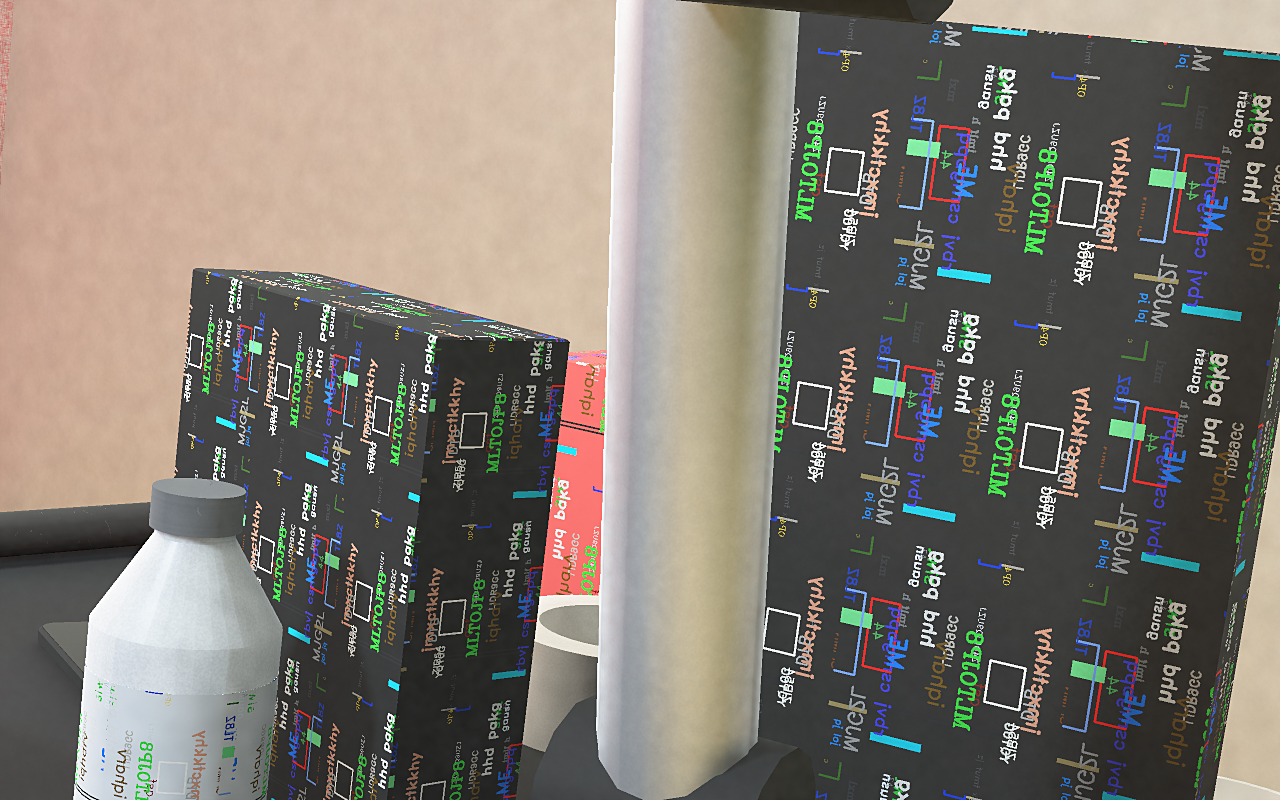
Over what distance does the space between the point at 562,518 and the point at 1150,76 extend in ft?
1.658

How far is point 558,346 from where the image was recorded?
2.203ft

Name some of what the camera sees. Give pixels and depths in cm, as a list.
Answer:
- bottle [181, 661]: 61.4 cm

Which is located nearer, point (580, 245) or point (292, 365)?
point (292, 365)

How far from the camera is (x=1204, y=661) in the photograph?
0.640 m

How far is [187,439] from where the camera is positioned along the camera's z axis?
2.496 ft

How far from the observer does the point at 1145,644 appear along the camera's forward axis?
648 mm

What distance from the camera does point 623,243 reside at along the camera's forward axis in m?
0.481

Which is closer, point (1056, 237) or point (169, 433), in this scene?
point (1056, 237)

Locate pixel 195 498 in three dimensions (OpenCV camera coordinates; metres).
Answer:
(-0.141, 0.031, 0.622)

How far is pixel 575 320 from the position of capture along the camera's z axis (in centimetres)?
357.8

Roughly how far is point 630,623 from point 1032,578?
0.205m

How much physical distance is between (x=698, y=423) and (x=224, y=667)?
0.701ft

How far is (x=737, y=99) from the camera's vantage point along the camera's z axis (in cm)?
46.1

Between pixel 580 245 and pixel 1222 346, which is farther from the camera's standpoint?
pixel 580 245

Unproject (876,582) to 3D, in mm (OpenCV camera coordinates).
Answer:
(83, 64, 687)

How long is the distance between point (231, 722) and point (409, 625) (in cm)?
6.6

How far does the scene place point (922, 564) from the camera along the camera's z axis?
67.9 centimetres
